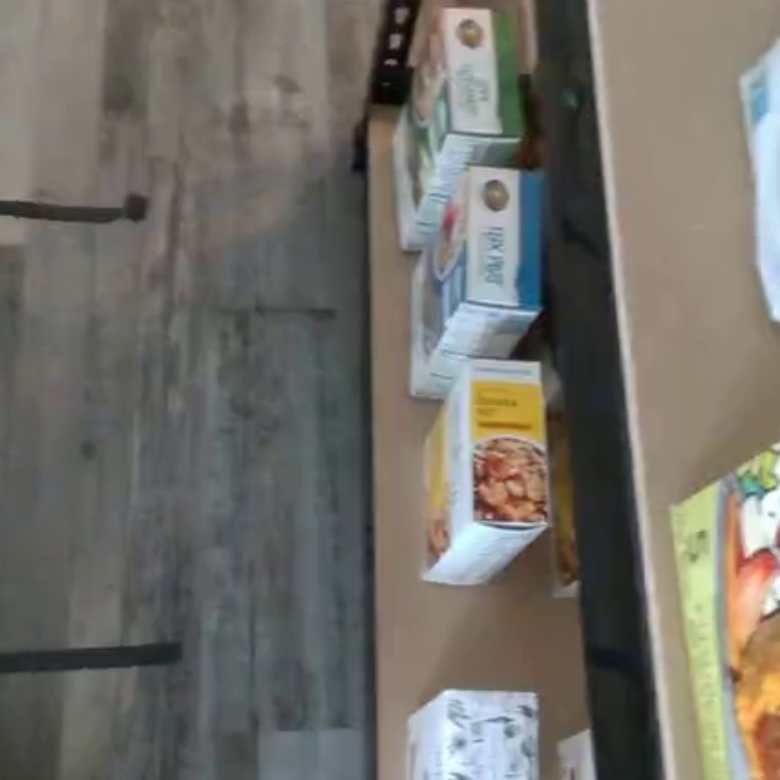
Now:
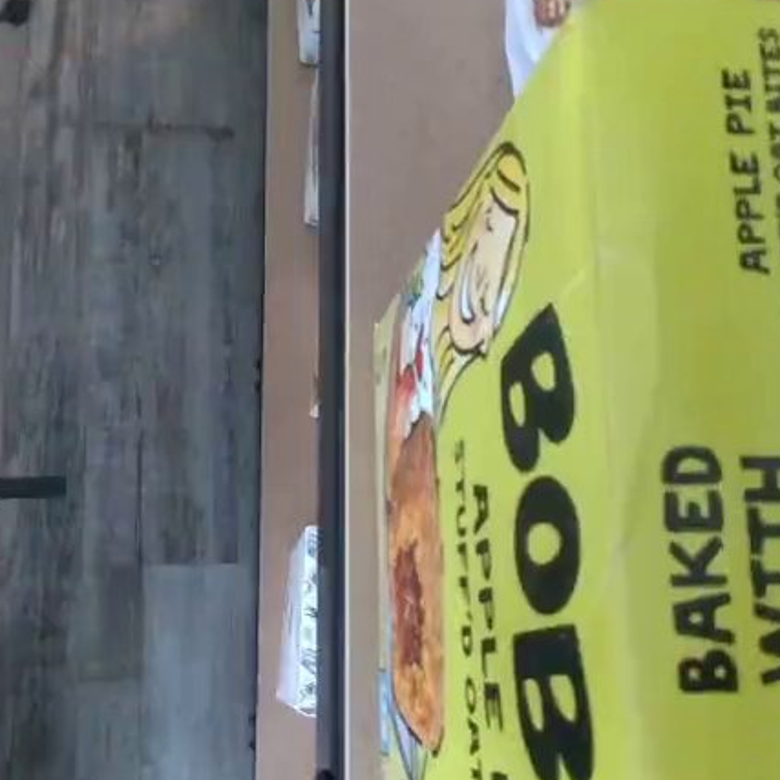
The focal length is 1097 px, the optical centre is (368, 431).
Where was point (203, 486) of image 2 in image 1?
[314, 651]
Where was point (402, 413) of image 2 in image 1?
[757, 591]
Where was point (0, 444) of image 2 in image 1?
[120, 613]
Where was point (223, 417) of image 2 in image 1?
[332, 582]
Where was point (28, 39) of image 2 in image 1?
[145, 233]
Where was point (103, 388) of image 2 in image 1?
[217, 555]
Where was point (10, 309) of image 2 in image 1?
[128, 482]
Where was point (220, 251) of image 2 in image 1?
[324, 422]
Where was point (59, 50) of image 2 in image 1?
[173, 242]
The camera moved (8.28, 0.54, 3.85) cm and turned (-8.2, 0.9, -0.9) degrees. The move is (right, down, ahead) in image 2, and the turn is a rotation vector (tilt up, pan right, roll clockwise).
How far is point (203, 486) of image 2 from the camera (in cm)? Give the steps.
In image 1: (314, 651)
Lens distortion: small
Corrected for the turn = (314, 651) rotated by (8.2, -0.9, 0.9) degrees = (296, 490)
Parallax in x = 296 - 203 = 93 px
Pixels from centre = 296 - 368 = -72 px
Depth = (focal length × move right - pixels from centre × move ahead) / parallax = (1097 × 8.28 - (-72) × 3.85) / 93 = (9083.16 - (-277.2)) / 93 = 9360.36 / 93 = 100.6 cm
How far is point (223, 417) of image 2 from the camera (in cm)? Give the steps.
In image 1: (332, 582)
Lens distortion: small
Corrected for the turn = (332, 582) rotated by (8.2, -0.9, 0.9) degrees = (314, 423)
Parallax in x = 314 - 223 = 91 px
Pixels from centre = 314 - 368 = -54 px
Depth = (focal length × move right - pixels from centre × move ahead) / parallax = (1097 × 8.28 - (-54) × 3.85) / 91 = (9083.16 - (-207.9)) / 91 = 9291.06 / 91 = 102.1 cm
